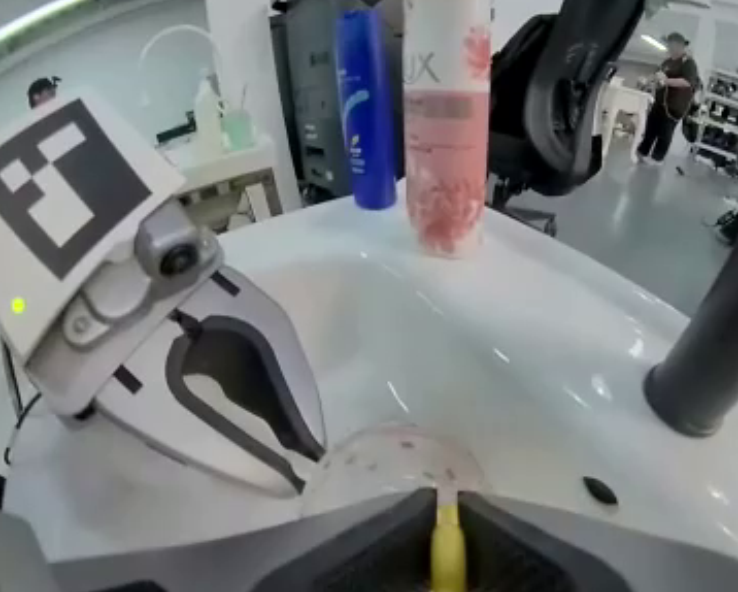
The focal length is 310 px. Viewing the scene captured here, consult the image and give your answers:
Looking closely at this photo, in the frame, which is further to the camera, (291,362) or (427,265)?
(427,265)

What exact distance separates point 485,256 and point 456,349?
8.0cm

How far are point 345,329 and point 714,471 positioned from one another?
27.0cm

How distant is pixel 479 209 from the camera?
8.12 inches

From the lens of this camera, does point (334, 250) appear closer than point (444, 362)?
No

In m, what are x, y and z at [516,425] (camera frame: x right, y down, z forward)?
(0.078, 0.070, 0.144)

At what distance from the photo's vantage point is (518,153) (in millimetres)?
766

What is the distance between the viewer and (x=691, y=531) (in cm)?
5.7

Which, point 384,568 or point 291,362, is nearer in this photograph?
point 384,568

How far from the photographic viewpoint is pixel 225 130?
79.4cm

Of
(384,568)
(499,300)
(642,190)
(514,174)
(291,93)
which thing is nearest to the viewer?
(384,568)

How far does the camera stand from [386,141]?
282mm

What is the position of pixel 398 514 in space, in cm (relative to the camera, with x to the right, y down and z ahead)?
(0.6, 6.7, 8.1)

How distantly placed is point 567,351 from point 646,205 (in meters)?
2.51

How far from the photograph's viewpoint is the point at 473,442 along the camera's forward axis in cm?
17.8

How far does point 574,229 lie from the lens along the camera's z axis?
141.5 centimetres

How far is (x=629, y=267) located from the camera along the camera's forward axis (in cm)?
112.5

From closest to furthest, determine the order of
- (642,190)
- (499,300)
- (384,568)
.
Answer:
(384,568), (499,300), (642,190)

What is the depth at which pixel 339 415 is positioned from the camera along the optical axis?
251mm

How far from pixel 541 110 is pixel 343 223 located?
66.3 cm

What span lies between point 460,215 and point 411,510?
180 millimetres

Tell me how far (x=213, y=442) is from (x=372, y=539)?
3.64 inches

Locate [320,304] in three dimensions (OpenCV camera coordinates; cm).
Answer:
(-4.2, 0.7, 27.1)
